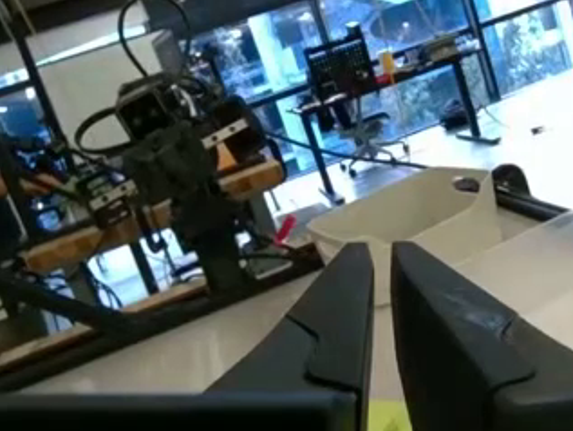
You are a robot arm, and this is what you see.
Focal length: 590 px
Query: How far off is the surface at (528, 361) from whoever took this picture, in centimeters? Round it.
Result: 6cm.
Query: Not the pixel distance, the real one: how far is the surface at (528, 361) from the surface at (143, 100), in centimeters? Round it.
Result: 57cm.
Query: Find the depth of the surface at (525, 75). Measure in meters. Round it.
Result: 4.22m.
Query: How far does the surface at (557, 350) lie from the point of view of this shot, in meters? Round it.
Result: 0.07m.
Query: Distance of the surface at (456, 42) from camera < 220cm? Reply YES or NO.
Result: NO.
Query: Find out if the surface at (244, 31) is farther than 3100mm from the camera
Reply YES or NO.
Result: YES.
